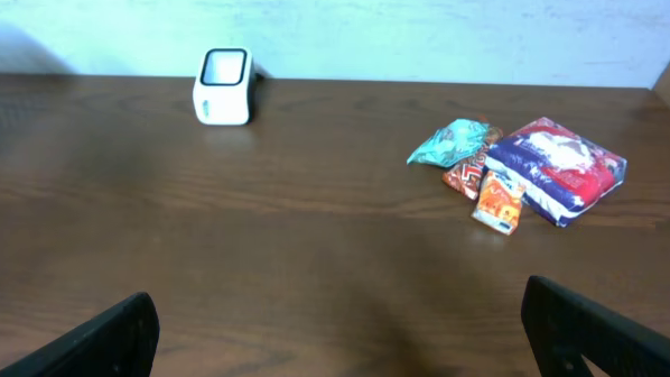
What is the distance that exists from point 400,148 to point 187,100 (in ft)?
1.331

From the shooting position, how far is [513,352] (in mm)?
352

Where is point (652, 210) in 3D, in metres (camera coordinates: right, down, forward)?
(0.417, 0.029, 0.480)

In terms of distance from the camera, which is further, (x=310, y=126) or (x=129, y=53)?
(x=129, y=53)

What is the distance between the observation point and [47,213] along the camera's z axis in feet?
1.567

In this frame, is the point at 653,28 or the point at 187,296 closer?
the point at 187,296

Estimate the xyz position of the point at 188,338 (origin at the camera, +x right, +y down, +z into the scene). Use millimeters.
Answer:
(-147, 150, 363)

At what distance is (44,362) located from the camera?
6.2 cm

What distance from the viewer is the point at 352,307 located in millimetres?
386

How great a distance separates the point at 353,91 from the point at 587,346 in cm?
65.4

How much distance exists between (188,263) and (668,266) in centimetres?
55.3

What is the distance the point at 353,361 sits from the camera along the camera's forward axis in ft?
1.139

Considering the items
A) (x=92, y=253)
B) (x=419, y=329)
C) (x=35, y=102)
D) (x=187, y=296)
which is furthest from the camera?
(x=35, y=102)

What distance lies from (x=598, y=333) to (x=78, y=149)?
689mm

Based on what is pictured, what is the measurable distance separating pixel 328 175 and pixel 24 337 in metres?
0.387

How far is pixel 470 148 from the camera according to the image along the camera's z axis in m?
0.516

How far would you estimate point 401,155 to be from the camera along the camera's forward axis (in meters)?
0.559

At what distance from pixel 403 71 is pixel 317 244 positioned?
0.421 metres

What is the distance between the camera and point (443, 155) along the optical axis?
20.06 inches

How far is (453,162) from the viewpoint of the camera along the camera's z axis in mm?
516

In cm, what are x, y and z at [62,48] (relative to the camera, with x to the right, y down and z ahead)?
(-54.9, -28.1, 71.2)

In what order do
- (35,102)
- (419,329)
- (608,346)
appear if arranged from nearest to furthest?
(608,346) → (419,329) → (35,102)

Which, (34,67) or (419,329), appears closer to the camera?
(419,329)
